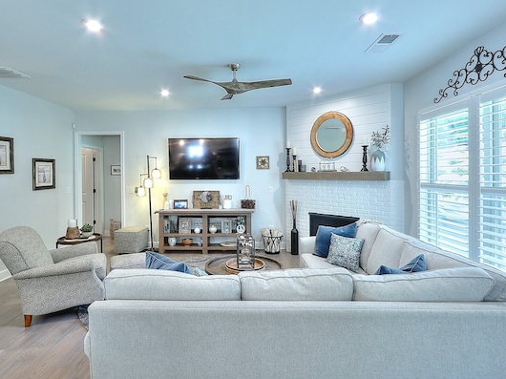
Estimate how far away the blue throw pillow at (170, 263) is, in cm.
191.0
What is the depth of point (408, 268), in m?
1.861
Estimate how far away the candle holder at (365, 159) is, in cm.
421.1
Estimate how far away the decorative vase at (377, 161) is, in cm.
406.6
